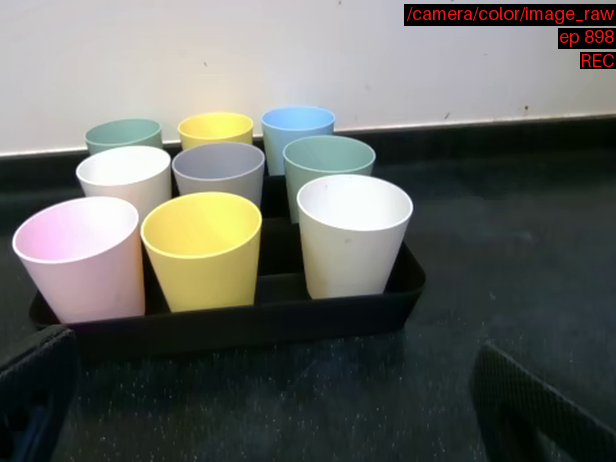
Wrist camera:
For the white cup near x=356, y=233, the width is 66mm.
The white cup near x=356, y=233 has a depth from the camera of 248mm.
